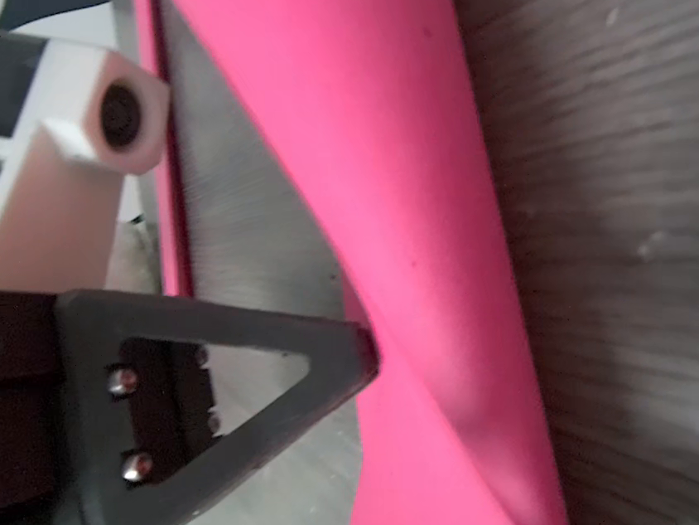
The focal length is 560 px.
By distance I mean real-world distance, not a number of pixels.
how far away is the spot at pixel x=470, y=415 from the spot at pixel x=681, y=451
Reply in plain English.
The distance separating the spot at pixel x=681, y=451 and the spot at pixel x=470, y=415 is roughly 36 millimetres.

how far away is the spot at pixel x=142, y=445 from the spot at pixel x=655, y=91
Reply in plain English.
The distance separating the spot at pixel x=655, y=91 and the spot at pixel x=142, y=445 is roughly 141 millimetres.

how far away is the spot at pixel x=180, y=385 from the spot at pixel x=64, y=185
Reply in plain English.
The distance separating the spot at pixel x=64, y=185 and the spot at pixel x=180, y=385 is roughly 65 millimetres.

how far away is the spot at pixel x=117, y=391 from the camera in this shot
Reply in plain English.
The spot at pixel x=117, y=391 sits 153 millimetres from the camera.

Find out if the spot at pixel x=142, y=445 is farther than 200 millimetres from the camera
nope

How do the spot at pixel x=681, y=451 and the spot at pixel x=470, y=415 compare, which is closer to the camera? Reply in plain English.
In this photo, of the spot at pixel x=681, y=451 and the spot at pixel x=470, y=415, the one closer to the camera is the spot at pixel x=681, y=451.

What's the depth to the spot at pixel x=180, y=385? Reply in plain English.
The camera's distance to the spot at pixel x=180, y=385 comes out to 169 millimetres.

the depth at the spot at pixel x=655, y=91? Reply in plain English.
Measured from the camera, the spot at pixel x=655, y=91 is 69 millimetres away.

